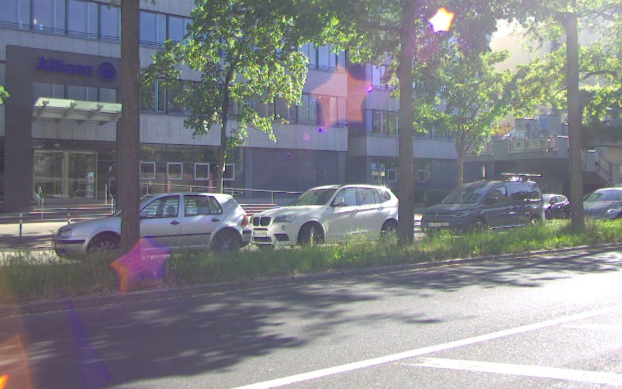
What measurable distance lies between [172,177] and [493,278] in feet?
84.9

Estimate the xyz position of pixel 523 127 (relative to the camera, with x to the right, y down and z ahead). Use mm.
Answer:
(14477, -4498, 37043)

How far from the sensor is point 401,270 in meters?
9.69

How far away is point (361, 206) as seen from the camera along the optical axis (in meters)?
13.7

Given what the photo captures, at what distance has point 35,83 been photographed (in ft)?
86.5

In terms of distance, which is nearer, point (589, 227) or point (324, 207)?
point (324, 207)

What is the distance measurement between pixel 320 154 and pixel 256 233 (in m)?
27.0

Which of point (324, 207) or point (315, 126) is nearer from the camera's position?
point (324, 207)

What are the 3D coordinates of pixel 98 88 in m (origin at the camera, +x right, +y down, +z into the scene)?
(-11.94, -5.68, 28.23)

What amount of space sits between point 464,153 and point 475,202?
23.0 m

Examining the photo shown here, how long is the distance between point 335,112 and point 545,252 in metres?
26.4

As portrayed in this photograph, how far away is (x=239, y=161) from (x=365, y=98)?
14.6 metres

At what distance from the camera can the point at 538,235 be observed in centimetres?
1383

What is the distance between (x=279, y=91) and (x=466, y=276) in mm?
17421

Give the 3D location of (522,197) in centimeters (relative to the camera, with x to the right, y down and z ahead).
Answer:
(669, 6, 1732)

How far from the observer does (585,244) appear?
46.5 ft

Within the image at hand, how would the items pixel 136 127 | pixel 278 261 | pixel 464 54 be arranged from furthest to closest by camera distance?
pixel 464 54 > pixel 278 261 > pixel 136 127

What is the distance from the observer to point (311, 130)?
3630cm

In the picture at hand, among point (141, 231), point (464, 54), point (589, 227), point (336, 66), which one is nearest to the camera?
point (141, 231)

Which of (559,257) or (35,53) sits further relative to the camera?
(35,53)

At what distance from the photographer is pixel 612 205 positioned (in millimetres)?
20517

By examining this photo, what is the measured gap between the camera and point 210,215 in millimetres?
10925

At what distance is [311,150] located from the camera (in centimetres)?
3681
